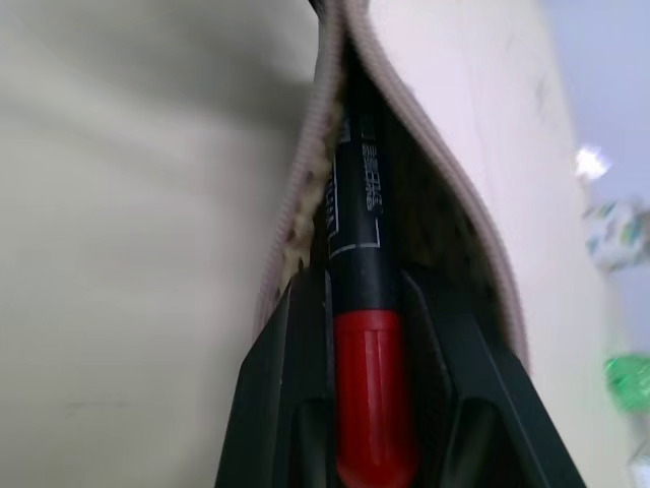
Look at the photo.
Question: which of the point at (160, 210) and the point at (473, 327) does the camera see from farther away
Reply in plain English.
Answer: Probably the point at (160, 210).

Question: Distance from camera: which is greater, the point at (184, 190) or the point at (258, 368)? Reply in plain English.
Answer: The farther one is the point at (184, 190).

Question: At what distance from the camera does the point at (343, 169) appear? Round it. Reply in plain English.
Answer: About 10cm from the camera.

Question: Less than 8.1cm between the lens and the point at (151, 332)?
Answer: No

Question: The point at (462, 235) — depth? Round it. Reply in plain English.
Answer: 9cm.

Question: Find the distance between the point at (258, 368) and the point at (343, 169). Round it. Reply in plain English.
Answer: Somewhere around 6cm.

